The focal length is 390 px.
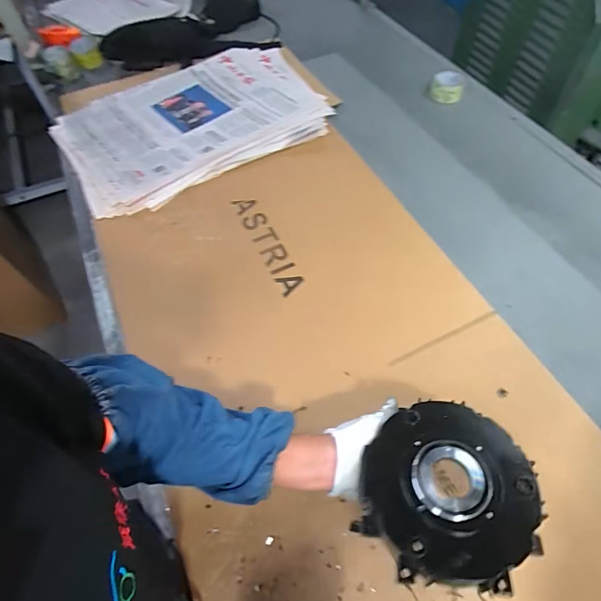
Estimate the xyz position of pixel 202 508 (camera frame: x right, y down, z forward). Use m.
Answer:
(-0.130, 0.277, 0.533)

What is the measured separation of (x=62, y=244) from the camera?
1.651 m

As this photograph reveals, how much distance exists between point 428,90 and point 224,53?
0.569m

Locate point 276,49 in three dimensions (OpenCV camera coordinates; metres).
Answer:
(-0.065, -0.708, 1.102)

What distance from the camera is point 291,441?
17.00 inches

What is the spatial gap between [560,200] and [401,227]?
32.6 cm

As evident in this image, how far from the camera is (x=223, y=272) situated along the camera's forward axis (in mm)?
758

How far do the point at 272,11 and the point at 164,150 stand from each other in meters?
0.833

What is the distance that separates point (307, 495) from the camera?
1.768 ft

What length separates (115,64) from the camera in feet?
3.558

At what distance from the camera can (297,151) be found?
90.3 cm

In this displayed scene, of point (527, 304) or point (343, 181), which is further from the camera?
point (343, 181)

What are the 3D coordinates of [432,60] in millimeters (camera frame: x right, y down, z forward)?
(407, -740, 1186)

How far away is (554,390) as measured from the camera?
582 mm

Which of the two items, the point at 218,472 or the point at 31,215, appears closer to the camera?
the point at 218,472

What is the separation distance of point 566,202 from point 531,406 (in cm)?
44.1

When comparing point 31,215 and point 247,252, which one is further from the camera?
point 31,215

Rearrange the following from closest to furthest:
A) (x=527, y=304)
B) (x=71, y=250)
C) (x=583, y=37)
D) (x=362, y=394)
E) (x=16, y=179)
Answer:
1. (x=362, y=394)
2. (x=527, y=304)
3. (x=583, y=37)
4. (x=71, y=250)
5. (x=16, y=179)

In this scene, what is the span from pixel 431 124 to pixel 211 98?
1.950ft

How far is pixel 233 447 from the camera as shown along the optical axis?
40.7 centimetres

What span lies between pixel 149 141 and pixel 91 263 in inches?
13.77

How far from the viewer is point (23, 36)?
3.186 feet

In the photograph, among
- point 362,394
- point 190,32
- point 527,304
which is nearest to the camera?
point 362,394
